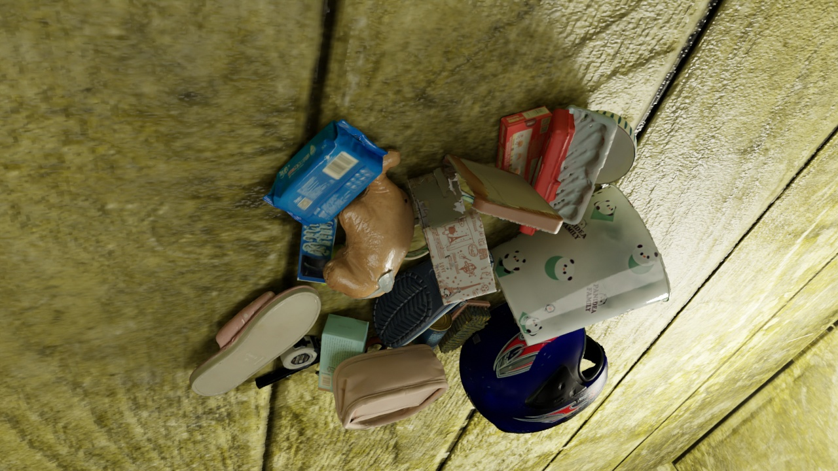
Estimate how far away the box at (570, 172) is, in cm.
90.1
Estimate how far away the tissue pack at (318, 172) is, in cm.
78.8
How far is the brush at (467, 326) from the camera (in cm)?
118.4
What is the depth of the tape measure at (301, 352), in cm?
108.3
